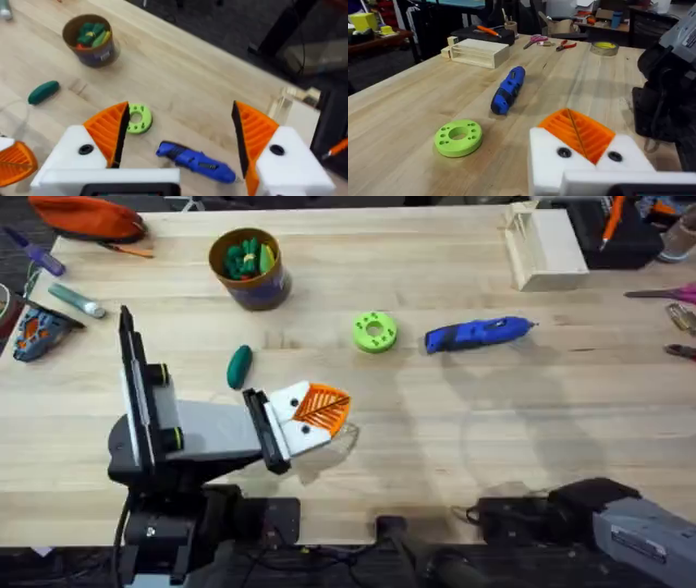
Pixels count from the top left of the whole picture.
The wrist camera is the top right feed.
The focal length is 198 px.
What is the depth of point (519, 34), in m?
1.01
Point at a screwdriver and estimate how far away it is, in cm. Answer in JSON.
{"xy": [508, 89], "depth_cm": 48.3}
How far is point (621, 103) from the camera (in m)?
0.50
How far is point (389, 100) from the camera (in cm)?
51.3
